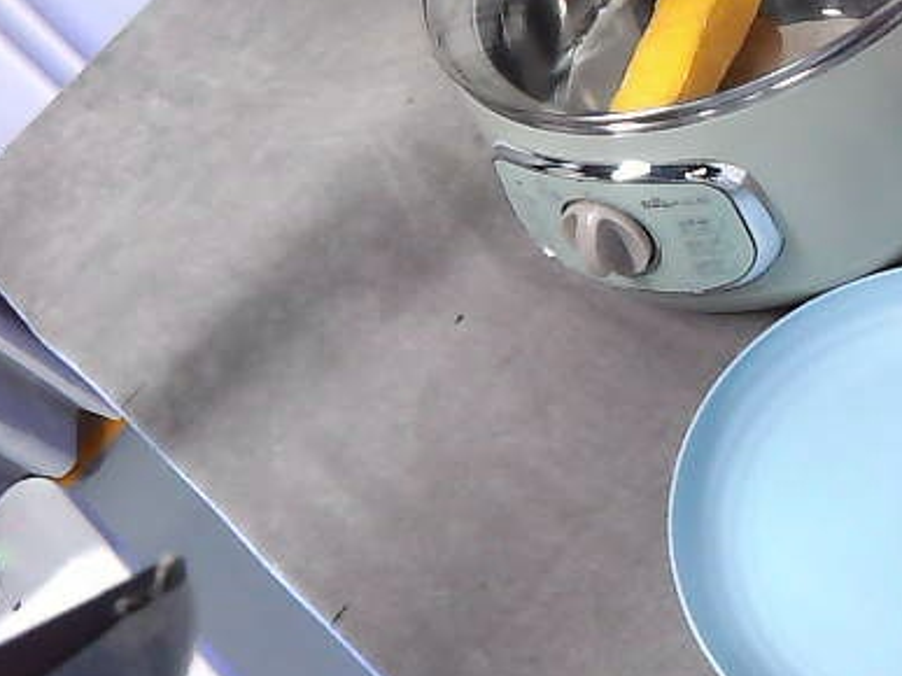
- How far should the hand move laterally to line up with the steamer at (828, 131)? Tell me briefly.
- 0.09 metres to the right, roughly.
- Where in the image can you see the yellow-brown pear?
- I can't tell, because I don't see any yellow-brown pear.
